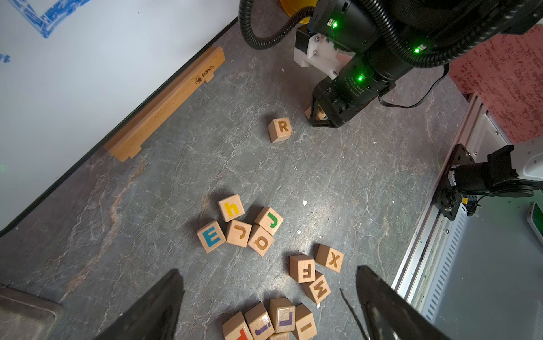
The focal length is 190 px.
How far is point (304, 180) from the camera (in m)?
0.349
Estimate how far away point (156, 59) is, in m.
0.221
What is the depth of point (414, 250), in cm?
41.1
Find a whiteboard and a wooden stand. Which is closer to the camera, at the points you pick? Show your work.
Whiteboard: at (89, 54), depth ~ 16.8 cm
Wooden stand: at (123, 145), depth ~ 21.3 cm
Depths: 16.8 < 21.3
Closer to the camera: whiteboard
